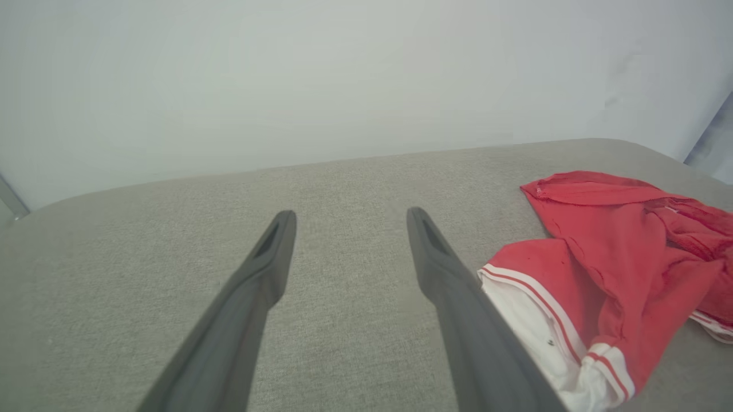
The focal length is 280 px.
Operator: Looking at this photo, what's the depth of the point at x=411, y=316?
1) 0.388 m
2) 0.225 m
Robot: 2) 0.225 m
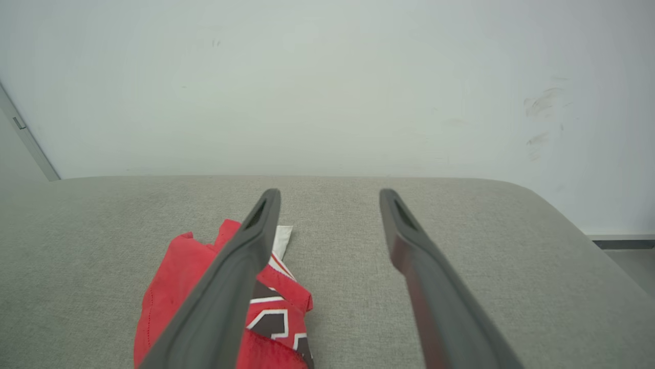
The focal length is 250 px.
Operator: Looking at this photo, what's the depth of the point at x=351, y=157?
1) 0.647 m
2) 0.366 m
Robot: 1) 0.647 m
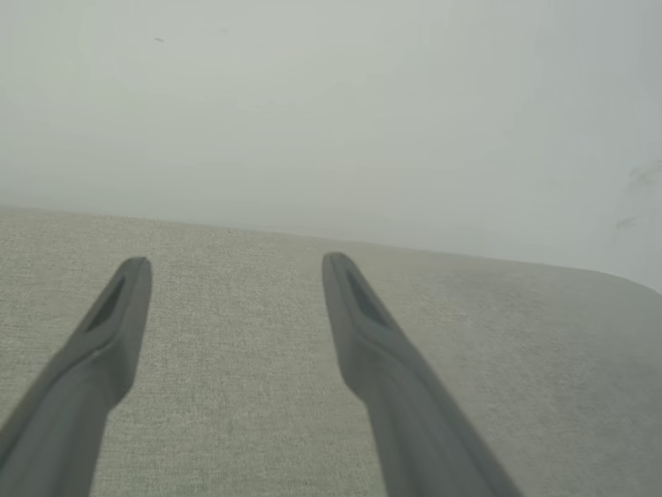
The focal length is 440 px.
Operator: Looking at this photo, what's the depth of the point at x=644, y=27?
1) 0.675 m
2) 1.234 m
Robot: 1) 0.675 m
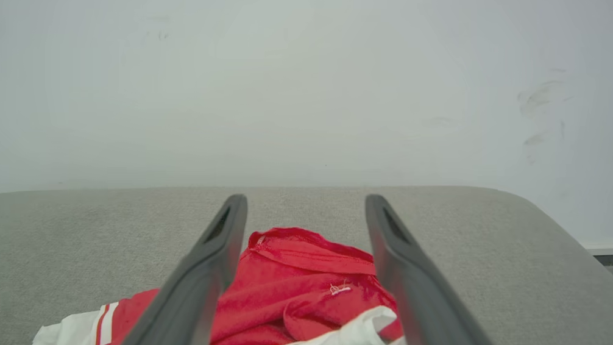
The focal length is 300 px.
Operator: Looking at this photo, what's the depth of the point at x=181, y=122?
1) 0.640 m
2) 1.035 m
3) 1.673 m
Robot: 1) 0.640 m
